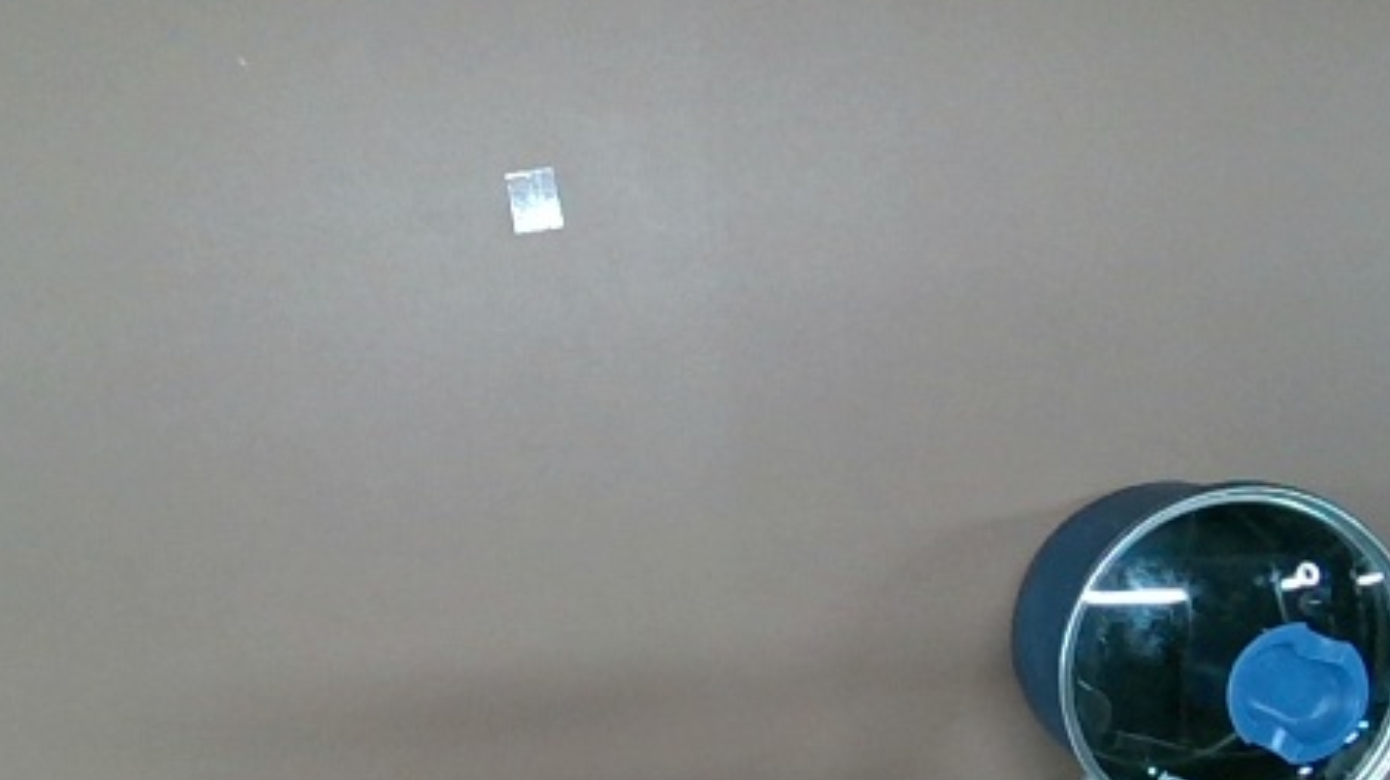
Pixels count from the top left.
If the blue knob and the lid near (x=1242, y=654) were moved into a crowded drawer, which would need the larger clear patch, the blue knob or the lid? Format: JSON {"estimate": "the lid"}
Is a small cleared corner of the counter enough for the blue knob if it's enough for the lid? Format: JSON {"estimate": "yes"}
